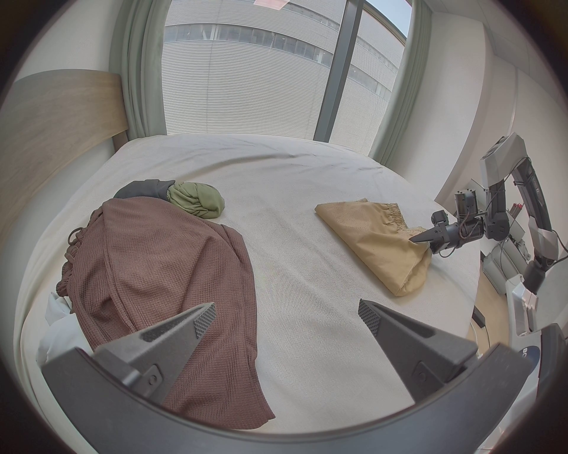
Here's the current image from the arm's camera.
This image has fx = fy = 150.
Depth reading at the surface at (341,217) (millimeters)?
324 millimeters
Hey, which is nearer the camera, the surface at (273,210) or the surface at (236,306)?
the surface at (236,306)
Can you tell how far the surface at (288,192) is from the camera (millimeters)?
419 millimeters
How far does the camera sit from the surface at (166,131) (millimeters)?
783 millimeters
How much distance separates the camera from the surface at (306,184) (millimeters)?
477 millimeters
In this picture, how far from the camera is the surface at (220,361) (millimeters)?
112 millimeters
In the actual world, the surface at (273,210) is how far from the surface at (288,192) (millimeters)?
100 millimeters
